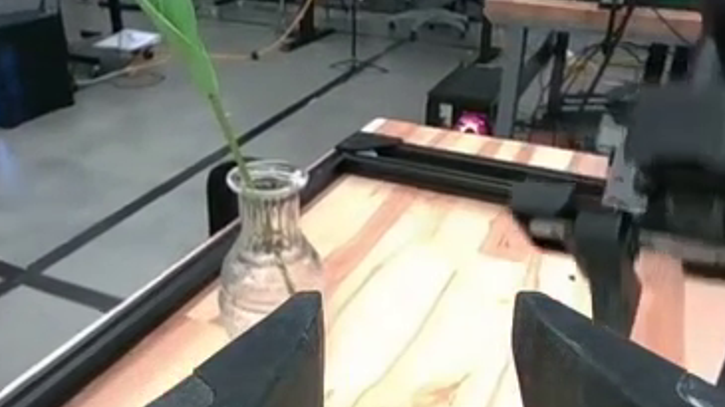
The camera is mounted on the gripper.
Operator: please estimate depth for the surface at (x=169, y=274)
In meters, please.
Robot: It's roughly 0.509 meters from the lens.
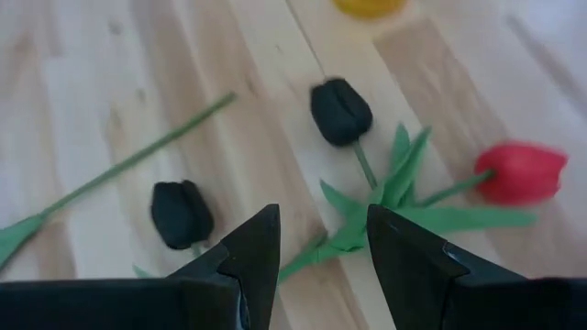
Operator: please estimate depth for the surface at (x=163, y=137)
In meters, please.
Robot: It's roughly 0.226 meters from the lens.
